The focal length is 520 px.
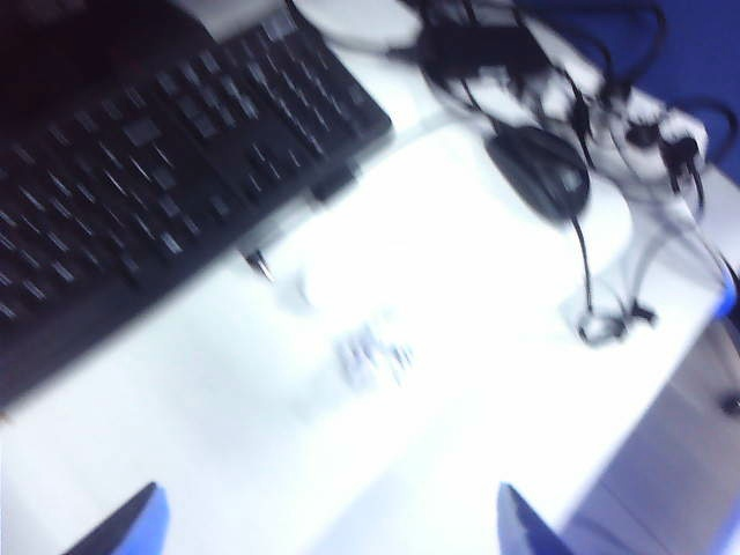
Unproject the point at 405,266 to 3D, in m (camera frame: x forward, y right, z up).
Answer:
(0.409, 0.020, 0.010)

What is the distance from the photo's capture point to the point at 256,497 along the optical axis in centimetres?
32.8

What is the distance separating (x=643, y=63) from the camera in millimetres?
573

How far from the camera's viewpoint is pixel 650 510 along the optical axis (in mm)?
1114

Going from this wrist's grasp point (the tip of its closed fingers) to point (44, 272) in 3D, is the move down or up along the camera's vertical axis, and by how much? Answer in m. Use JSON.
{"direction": "up", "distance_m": 0.042}

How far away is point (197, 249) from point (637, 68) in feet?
1.678

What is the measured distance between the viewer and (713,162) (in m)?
0.595

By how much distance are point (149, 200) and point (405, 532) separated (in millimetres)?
297

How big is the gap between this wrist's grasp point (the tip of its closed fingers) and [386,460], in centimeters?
27.3

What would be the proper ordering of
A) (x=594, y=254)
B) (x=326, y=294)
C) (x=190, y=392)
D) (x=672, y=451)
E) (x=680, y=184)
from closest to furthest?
(x=190, y=392)
(x=326, y=294)
(x=594, y=254)
(x=680, y=184)
(x=672, y=451)

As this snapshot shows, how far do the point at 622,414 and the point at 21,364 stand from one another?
0.458 metres

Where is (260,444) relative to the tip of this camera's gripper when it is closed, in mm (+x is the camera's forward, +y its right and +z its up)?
(245, -68, -69)

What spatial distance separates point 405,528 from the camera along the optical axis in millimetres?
387

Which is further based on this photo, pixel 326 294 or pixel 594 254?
pixel 594 254

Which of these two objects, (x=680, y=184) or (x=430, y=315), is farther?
(x=680, y=184)

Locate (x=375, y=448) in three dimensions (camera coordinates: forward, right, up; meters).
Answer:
(0.355, -0.003, -0.114)

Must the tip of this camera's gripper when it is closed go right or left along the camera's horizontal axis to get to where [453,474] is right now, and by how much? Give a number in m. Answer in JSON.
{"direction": "right", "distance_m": 0.067}

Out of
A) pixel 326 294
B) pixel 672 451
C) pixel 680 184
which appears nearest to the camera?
pixel 326 294

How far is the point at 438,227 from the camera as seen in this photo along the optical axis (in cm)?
42.9

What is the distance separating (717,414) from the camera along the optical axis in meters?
1.231

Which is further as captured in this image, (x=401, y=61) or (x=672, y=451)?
(x=672, y=451)

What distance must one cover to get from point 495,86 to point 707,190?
0.282 meters

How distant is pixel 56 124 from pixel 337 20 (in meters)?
0.262

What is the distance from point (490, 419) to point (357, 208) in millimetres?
204

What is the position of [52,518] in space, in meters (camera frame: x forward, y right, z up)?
(0.300, -0.187, -0.137)

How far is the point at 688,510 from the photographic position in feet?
3.718

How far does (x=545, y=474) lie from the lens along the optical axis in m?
0.428
